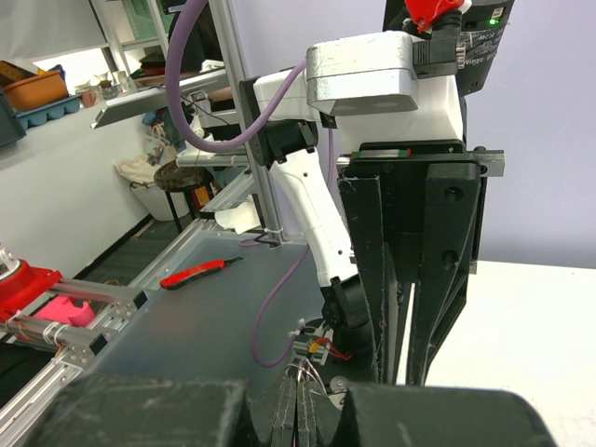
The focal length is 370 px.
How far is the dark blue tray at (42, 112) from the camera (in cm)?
172.7
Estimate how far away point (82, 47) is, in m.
2.033
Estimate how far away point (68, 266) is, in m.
2.076
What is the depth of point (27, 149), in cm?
183.1
